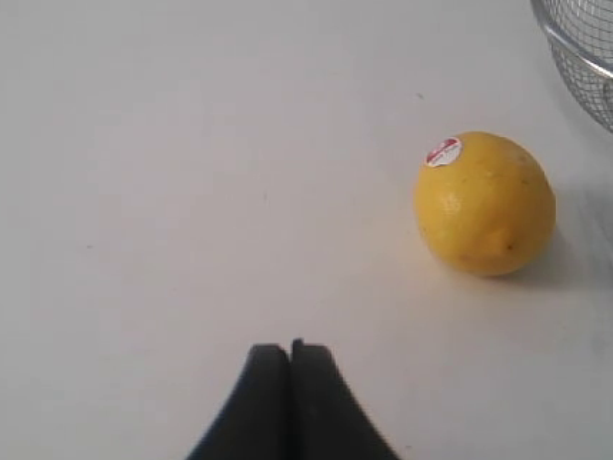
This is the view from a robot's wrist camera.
<question>the spot at (197, 63) further from lens than the spot at (609, 356)</question>
<answer>Yes.</answer>
<question>Estimate the distance between the camera and the spot at (257, 437).</question>
<answer>3.4 inches.</answer>
<question>What's the depth of the spot at (83, 202) in this frame?</question>
<answer>13.2 inches.</answer>
<question>Tell me how far into the scene the spot at (89, 326) sits, measured from the camera.</question>
<answer>11.0 inches.</answer>
<question>Depth comparison between the spot at (132, 400) and the spot at (49, 263): which is farther?</question>
<answer>The spot at (49, 263).</answer>
<question>how far is it the spot at (132, 400) to the spot at (609, 356)</question>
<answer>7.1 inches.</answer>
